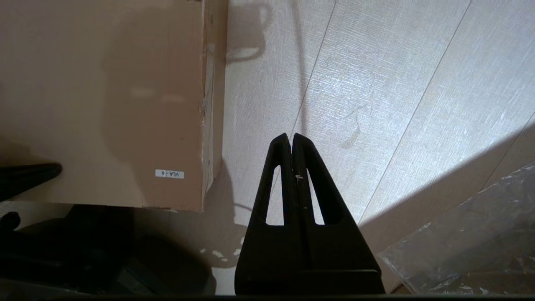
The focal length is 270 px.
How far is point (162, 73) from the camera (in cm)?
33.7
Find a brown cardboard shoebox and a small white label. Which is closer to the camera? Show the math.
Brown cardboard shoebox: pixel (105, 84), depth: about 34.4 cm
Small white label: pixel (169, 174), depth: about 37.9 cm
Compare the depths: 34.4 < 37.9
Closer: brown cardboard shoebox
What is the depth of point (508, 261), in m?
0.573
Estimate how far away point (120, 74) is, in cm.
33.9
